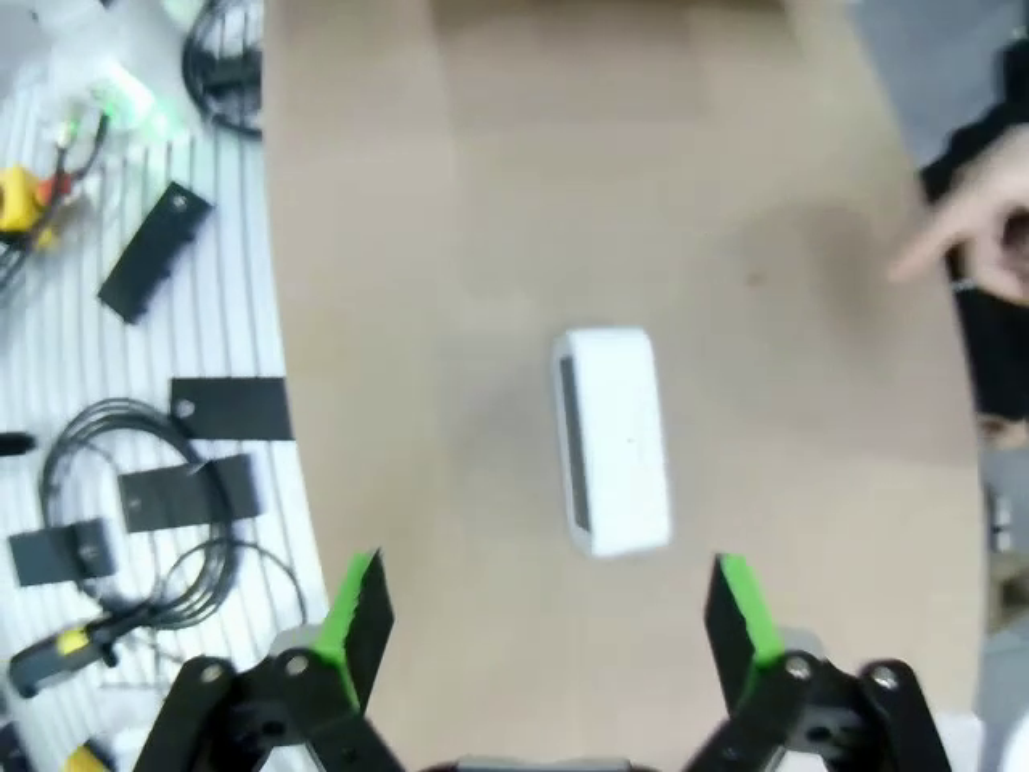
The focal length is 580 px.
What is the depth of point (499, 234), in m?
0.41
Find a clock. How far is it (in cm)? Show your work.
Pixel: (614, 439)
Edges: (599, 328), (624, 553)
Span in pixels = √((624 - 599)² + (553 - 328)²) = 226 px
Physical span ≈ 13.3 cm
Depth = focal length · physical span / span in pixels = 580 · 13.3 / 226 = 34.1 cm
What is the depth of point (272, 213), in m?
0.39
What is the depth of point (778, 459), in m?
0.42
